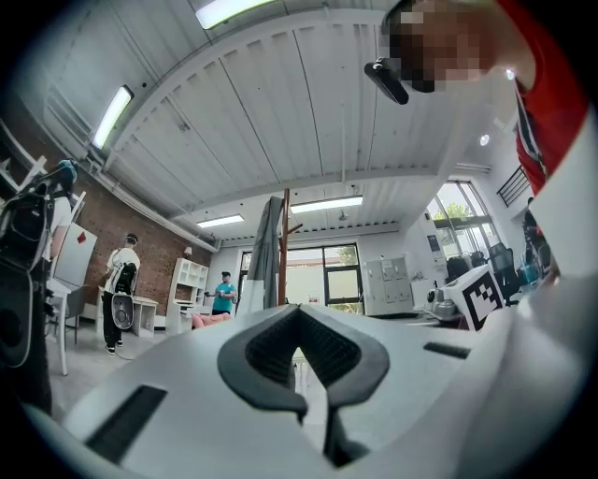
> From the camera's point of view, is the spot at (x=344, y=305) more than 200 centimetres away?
Yes.
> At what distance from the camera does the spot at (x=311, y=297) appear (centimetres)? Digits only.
363.4
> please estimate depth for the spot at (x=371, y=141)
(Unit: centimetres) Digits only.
166.7
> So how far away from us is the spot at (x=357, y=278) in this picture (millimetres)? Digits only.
3698
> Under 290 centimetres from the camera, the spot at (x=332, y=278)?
No.
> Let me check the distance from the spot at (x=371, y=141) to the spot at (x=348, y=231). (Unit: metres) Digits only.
2.642
